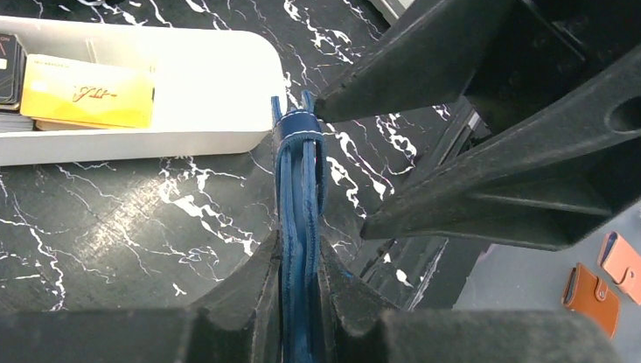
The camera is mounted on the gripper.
Q1. What distance separates the spot at pixel x=419, y=80 from the camera?
[A] 0.59 m [B] 0.09 m [C] 0.17 m [D] 0.31 m
A1. C

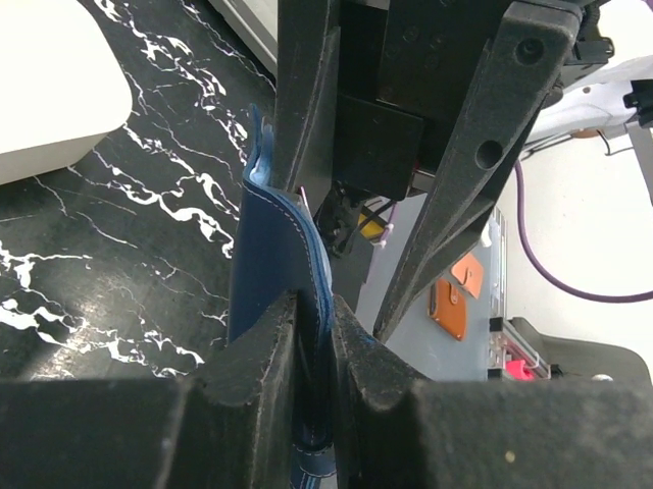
Q2. What distance separates the spot at pixel x=199, y=444 from the camera?
[A] 0.01 m [B] 0.02 m [C] 0.07 m [D] 0.04 m
A2. D

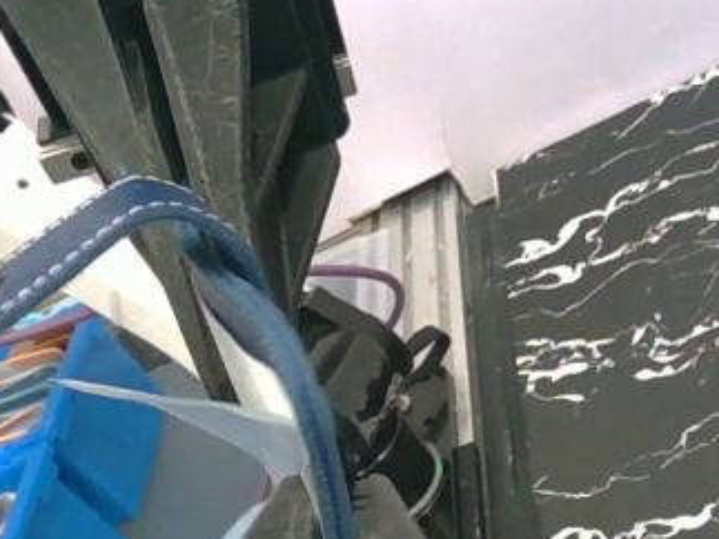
Q3. What distance separates the spot at pixel x=228, y=520 from the camera?
[A] 1.29 m [B] 0.66 m [C] 0.33 m [D] 2.53 m
A3. B

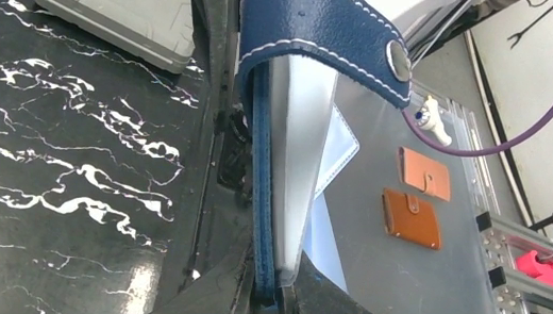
Q4. What distance separates the spot at pixel x=426, y=46 from the camera?
[A] 2.82 m [B] 1.52 m [C] 0.82 m
A4. C

